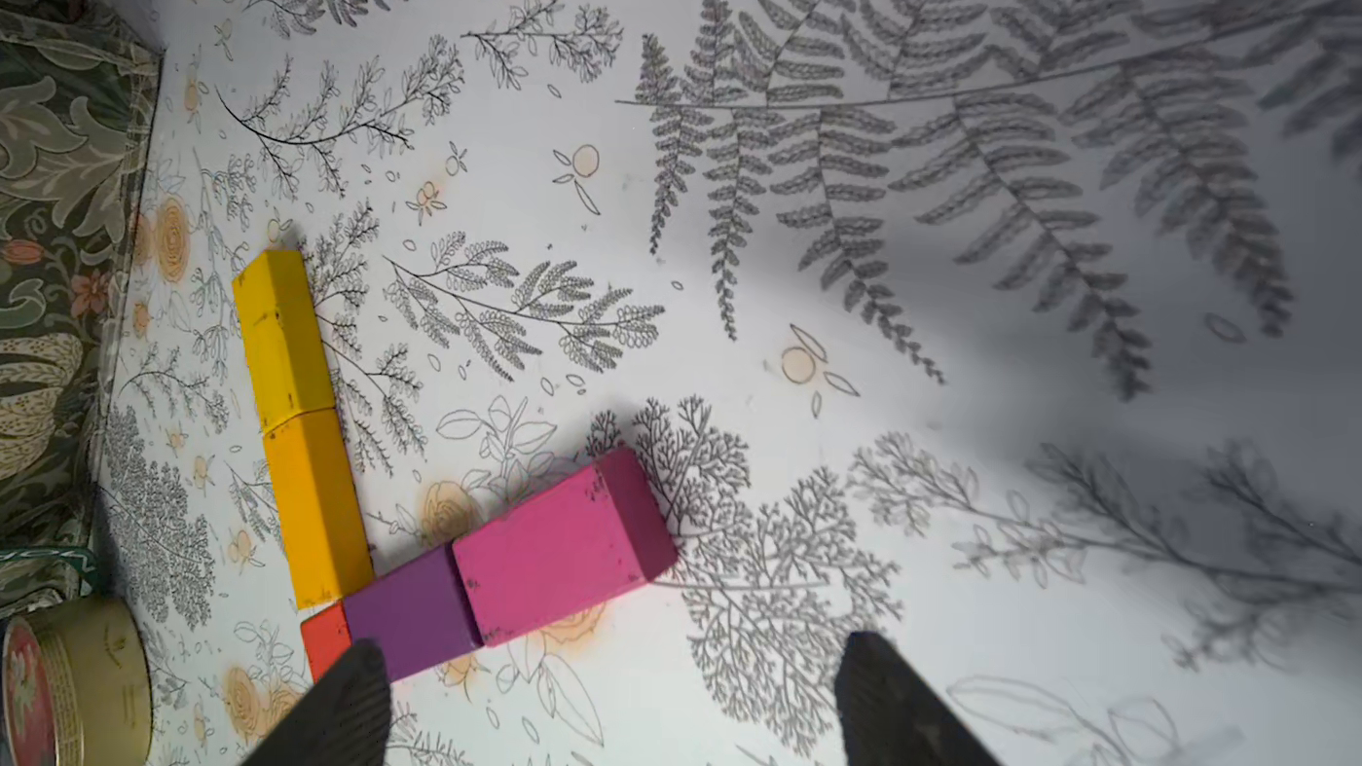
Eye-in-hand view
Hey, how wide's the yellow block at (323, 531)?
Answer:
Somewhere near 3.0 centimeters.
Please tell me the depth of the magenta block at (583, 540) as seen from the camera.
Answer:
It's 15.7 centimeters away.
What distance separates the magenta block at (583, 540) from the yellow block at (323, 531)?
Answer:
My estimate is 11.5 centimeters.
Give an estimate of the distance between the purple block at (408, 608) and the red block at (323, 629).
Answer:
4.9 centimeters
